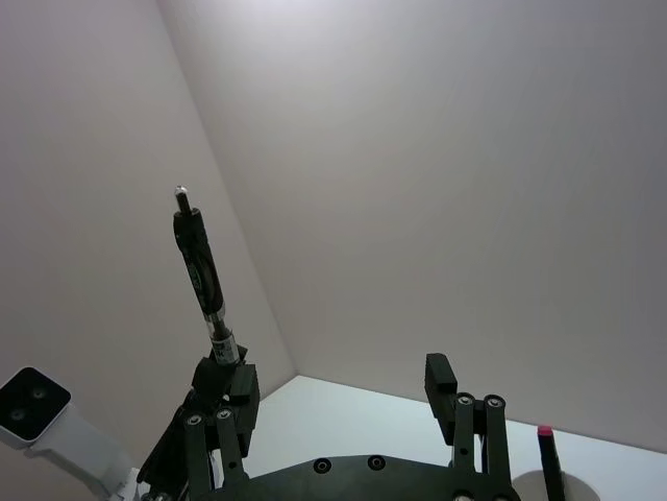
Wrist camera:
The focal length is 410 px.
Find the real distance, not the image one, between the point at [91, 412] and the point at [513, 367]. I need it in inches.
26.2 inches
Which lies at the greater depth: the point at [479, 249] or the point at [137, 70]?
the point at [137, 70]
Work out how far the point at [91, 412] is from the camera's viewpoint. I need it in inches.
25.8 inches
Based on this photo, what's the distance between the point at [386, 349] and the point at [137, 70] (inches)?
27.0 inches
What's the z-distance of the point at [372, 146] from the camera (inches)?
24.4 inches
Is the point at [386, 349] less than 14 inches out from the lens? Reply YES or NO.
NO
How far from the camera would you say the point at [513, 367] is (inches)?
23.9 inches
